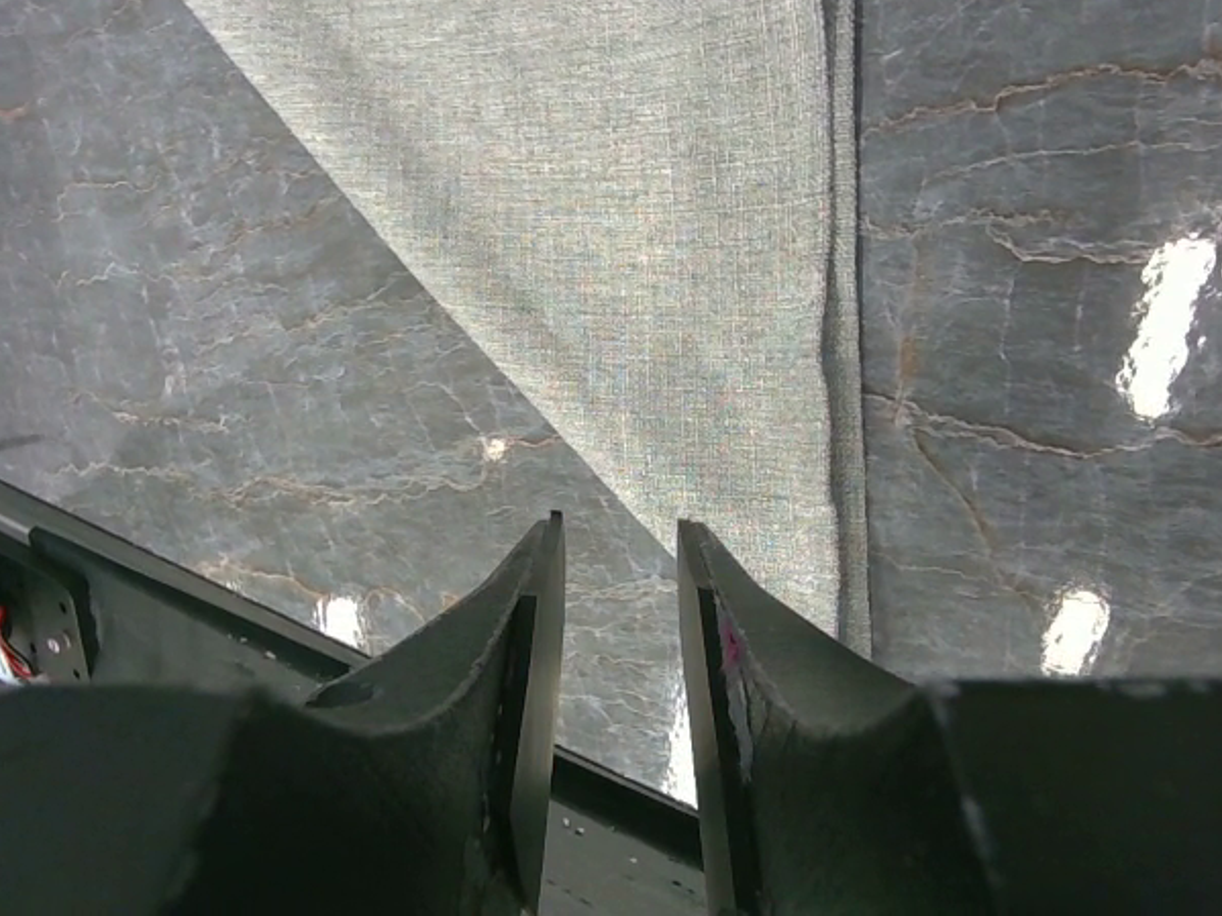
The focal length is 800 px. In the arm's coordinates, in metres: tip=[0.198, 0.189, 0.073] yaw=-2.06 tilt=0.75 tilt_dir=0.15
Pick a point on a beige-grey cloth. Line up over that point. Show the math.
Beige-grey cloth: pixel (578, 129)
Spot straight below the gripper: (739, 452)
Error right in the picture ≈ -0.044 m
Error up in the picture ≈ 0.078 m
Picture right, in the arm's axes = (cos(yaw), sin(yaw)) = (cos(-2.06), sin(-2.06)) = (-0.470, -0.883)
Picture up, in the arm's axes = (-sin(yaw), cos(yaw)) = (0.883, -0.470)
Move = error right × picture right + error up × picture up = -0.044 × (-0.470, -0.883) + 0.078 × (0.883, -0.470) = (0.090, 0.002) m
New position = tip + move = (0.198, 0.189) + (0.090, 0.002) = (0.288, 0.191) m
Distance to move = √(0.090² + 0.002²) = 0.090 m
Lined up to begin with (within 0.02 m)? 0.090 ≥ 0.02, so no
